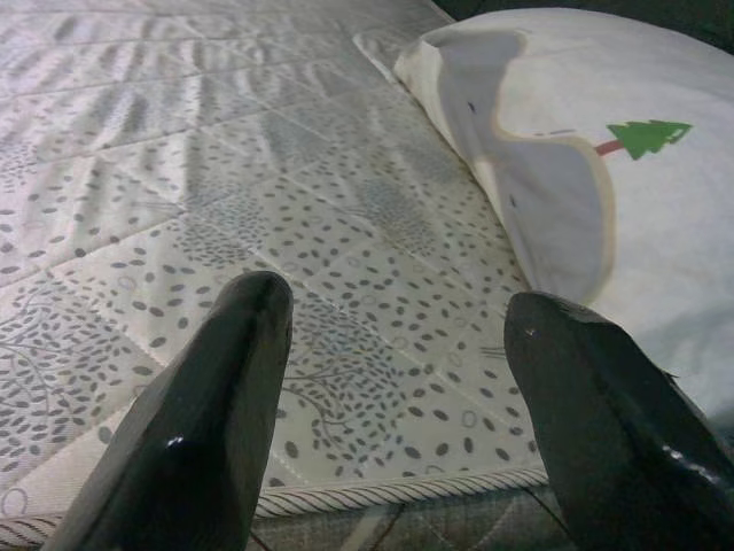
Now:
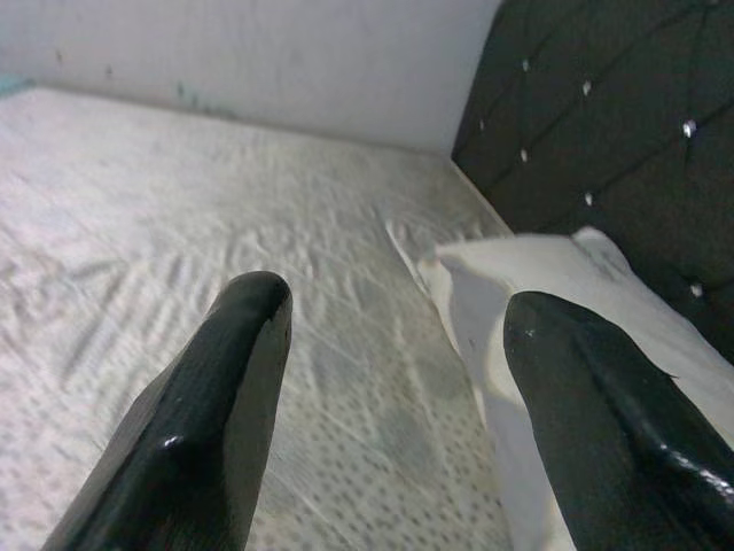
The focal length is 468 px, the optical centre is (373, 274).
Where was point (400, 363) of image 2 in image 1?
[380, 146]
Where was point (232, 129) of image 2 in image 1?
out of view
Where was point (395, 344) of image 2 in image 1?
[371, 130]
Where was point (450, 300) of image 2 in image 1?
[439, 79]
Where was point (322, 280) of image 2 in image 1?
[276, 66]
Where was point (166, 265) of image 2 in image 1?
[52, 23]
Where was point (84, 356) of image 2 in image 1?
out of view
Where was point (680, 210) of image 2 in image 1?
out of view
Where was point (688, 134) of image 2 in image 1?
out of view
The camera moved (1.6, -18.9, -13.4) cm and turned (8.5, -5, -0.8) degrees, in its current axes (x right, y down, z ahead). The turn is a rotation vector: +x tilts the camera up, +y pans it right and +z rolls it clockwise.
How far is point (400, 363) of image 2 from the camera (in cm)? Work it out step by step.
In image 1: (380, 146)
Lens distortion: small
Without the rotation = (380, 146) rotated by (-8.5, 5, 0.8) degrees = (422, 218)
Parallax in y = 218 - 363 = -145 px
Pixels from centre = 218 - 274 = -56 px
Depth = (focal length × move down - pixels from centre × move ahead) / parallax = (468 × (-18.9) - (-56) × (-13.4)) / (-145) = (-8845.2 - 750.4) / (-145) = -9595.6 / (-145) = 66.2 cm
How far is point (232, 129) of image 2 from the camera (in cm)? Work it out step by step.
In image 1: out of view, so can't triangulate
Depth by eye ≈ 129.5 cm
